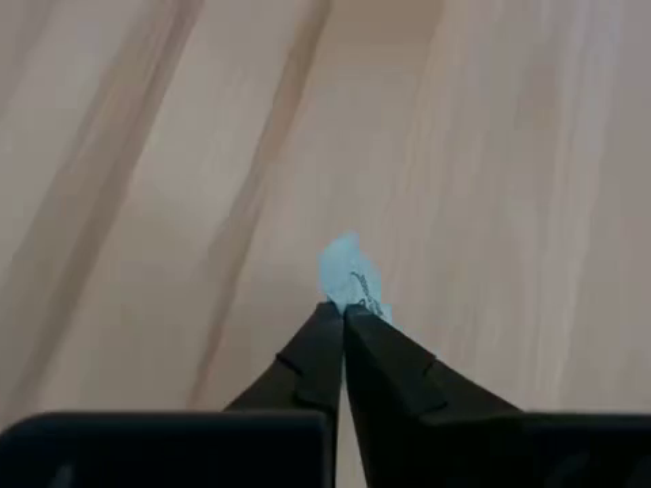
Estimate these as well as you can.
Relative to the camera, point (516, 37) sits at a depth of 0.203 m.
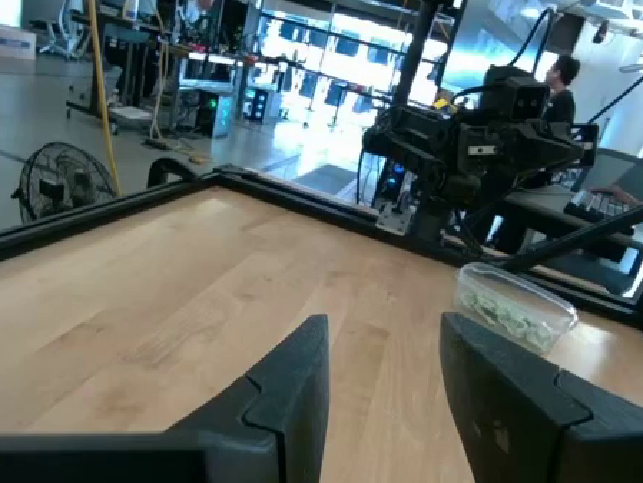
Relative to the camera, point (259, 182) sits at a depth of 0.844 m.
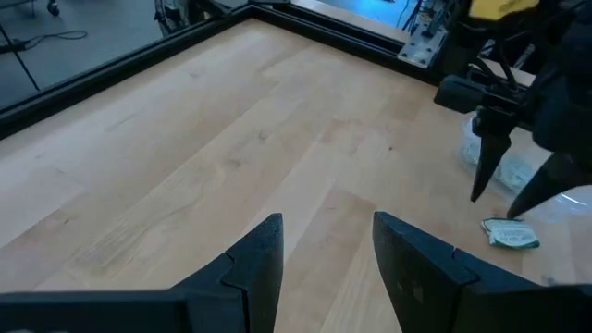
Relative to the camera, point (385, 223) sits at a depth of 0.094 m.
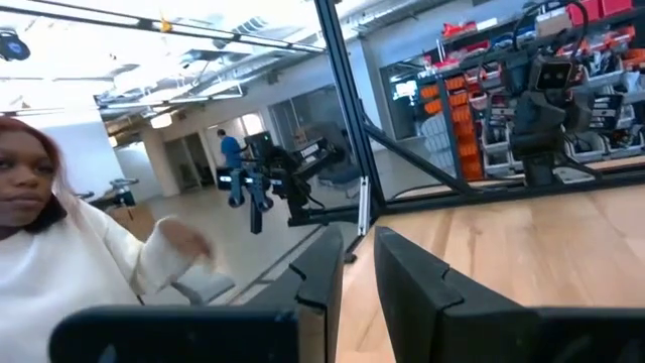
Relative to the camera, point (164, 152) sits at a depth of 4.908 m.
